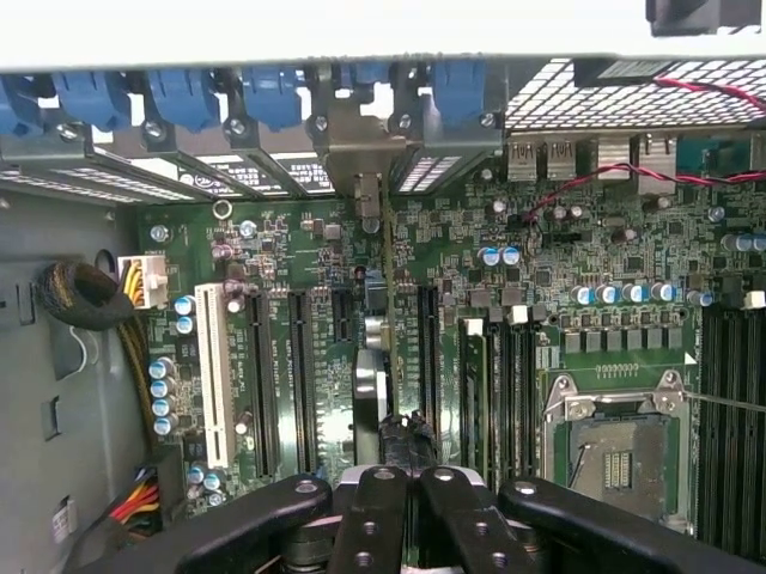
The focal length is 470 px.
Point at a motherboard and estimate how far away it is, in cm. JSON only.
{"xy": [543, 337], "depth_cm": 23.3}
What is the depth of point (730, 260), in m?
0.23
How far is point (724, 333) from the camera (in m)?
0.23
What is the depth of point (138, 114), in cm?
11.1
